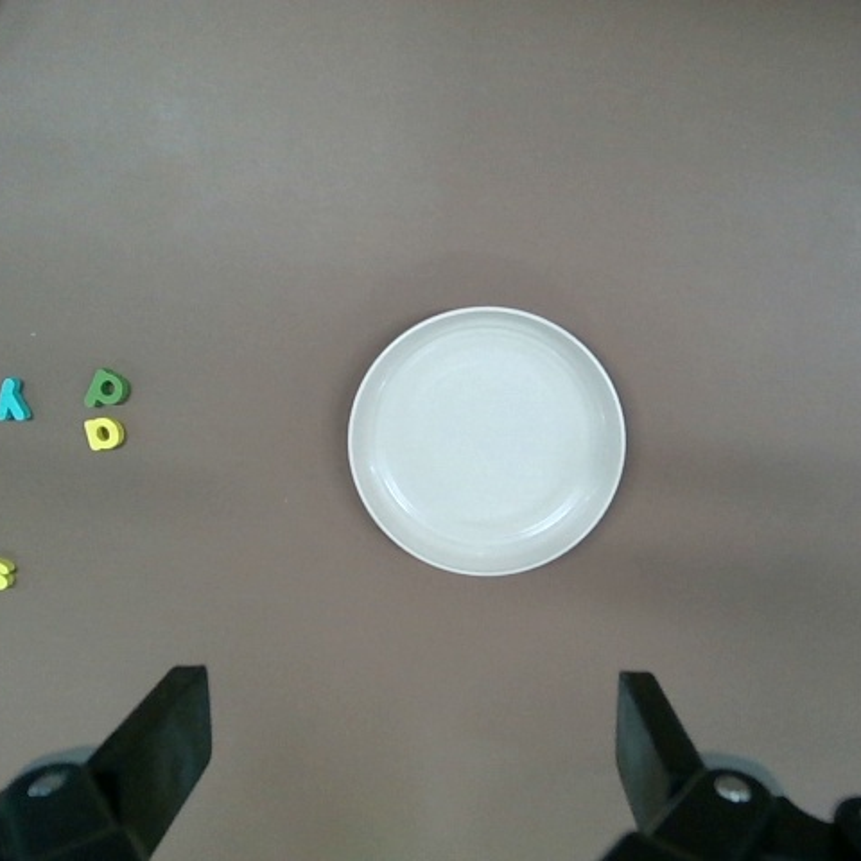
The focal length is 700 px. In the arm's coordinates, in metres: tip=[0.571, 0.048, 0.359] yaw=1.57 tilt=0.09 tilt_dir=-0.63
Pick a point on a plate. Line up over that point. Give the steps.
Plate: pixel (487, 420)
Spot straight below the gripper: (472, 421)
Gap right in the picture: about 0.011 m
Gap up in the picture: about 0.001 m
Picture right, in the arm's axes = (cos(yaw), sin(yaw)) = (cos(1.57), sin(1.57)) = (0.001, 1.000)
Picture up, in the arm's axes = (-sin(yaw), cos(yaw)) = (-1.000, 0.001)
Move = gap right * picture right + gap up * picture up = 0.011 * (0.001, 1.000) + 0.001 * (-1.000, 0.001) = (-0.001, 0.011) m
Goal = tip + move = (0.571, 0.048) + (-0.001, 0.011) = (0.570, 0.059) m
Distance to move = sqrt((-0.001)^2 + 0.011^2) = 0.011 m
Already lined up (within 0.02 m)? 0.011 < 0.02, so yes
